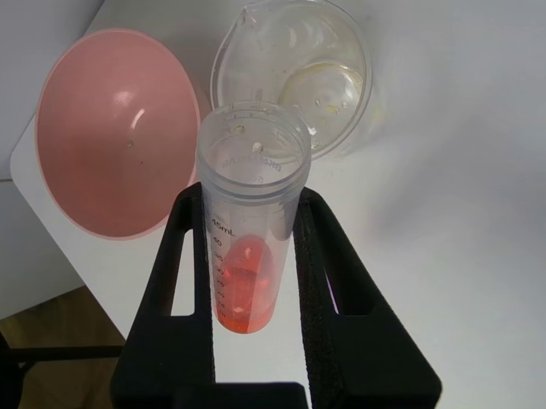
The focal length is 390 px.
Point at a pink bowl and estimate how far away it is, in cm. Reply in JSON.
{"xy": [119, 109], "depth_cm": 33.5}
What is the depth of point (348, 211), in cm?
28.6
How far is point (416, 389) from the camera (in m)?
0.06
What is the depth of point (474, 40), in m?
0.24
